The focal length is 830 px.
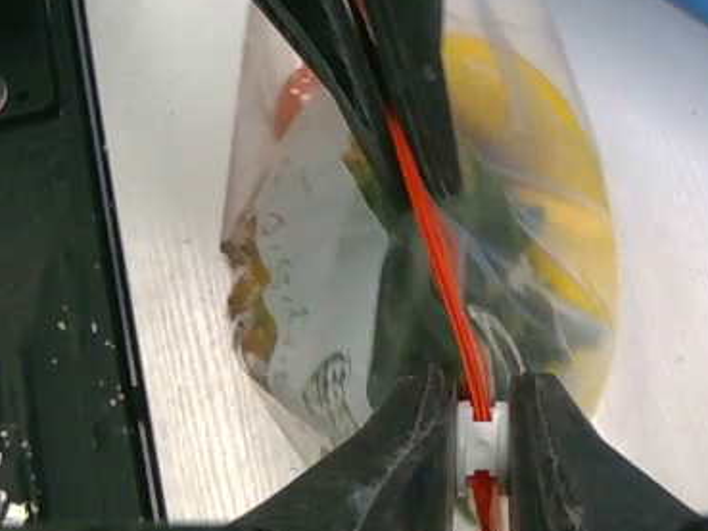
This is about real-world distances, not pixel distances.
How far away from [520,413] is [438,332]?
47 mm

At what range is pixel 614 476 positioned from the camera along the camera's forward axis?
0.290 ft

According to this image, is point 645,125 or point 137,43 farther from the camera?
point 137,43

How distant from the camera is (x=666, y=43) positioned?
435 millimetres

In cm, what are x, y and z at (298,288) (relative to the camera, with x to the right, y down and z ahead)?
(-1.2, 0.6, 20.6)

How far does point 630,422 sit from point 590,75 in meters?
0.186

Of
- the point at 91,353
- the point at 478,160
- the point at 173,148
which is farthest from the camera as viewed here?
the point at 173,148

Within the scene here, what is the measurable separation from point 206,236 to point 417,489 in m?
0.345

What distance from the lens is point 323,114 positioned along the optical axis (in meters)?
0.206

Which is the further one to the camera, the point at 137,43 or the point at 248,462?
the point at 137,43

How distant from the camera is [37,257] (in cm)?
42.8

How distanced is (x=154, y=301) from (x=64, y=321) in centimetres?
4.2

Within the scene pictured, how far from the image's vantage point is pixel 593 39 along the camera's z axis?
0.439 m

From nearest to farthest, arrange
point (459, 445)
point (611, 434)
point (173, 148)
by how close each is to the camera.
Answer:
point (459, 445)
point (611, 434)
point (173, 148)

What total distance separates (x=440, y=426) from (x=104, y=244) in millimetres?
342

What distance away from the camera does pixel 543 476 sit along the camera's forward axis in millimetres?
90

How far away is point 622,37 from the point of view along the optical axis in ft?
1.438

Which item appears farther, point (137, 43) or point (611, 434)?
point (137, 43)

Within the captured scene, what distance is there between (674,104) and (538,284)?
0.951 feet

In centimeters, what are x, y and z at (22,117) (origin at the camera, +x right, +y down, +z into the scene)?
(-16.1, -7.3, 44.5)

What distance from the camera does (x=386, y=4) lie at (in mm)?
149

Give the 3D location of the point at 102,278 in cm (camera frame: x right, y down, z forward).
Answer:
(-11.7, 0.7, 42.2)

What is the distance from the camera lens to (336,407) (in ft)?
0.635
